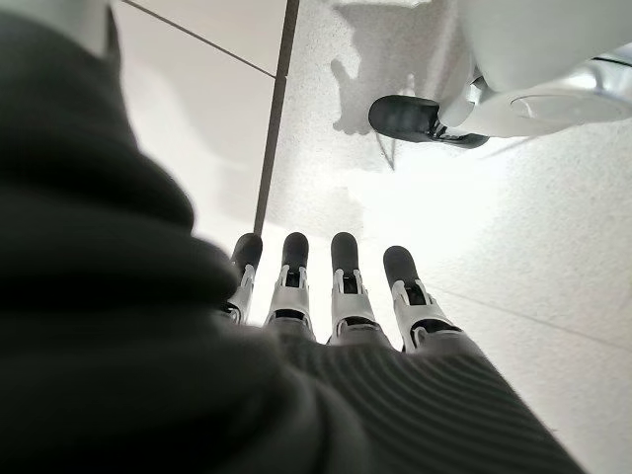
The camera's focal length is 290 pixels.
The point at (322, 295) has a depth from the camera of 55 centimeters.
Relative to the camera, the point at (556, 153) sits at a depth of 40 centimeters.
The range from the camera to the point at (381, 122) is 42 centimeters.
